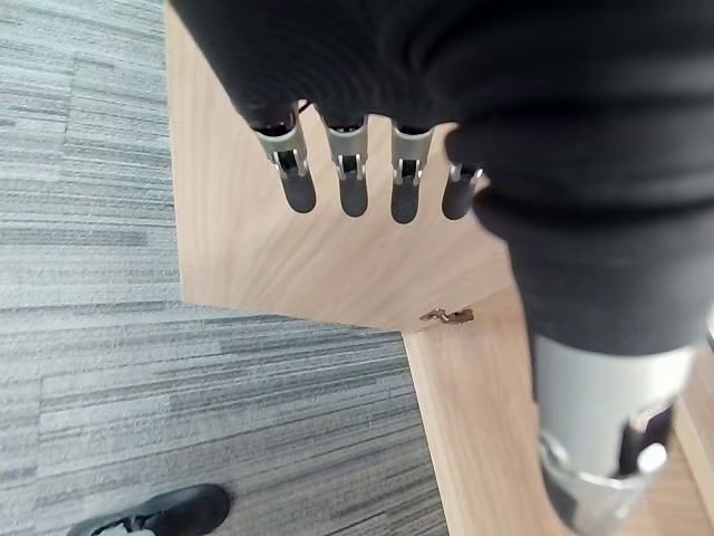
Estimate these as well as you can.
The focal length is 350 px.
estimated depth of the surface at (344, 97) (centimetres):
7.8
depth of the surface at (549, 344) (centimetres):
7.2
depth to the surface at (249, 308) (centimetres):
51.1
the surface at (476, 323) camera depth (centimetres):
57.5
